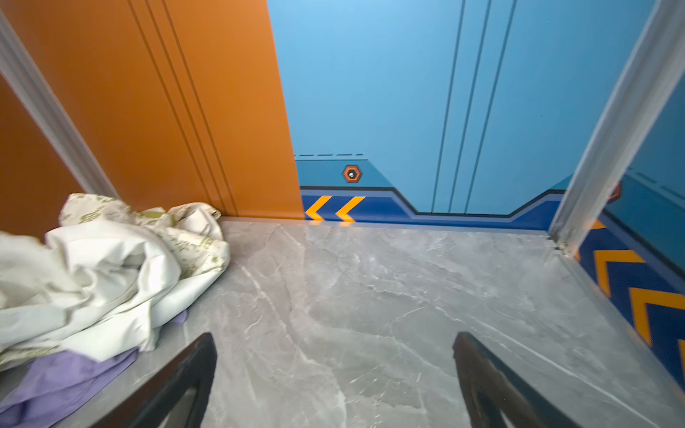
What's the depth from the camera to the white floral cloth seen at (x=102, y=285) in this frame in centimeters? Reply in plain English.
Approximately 34 centimeters.

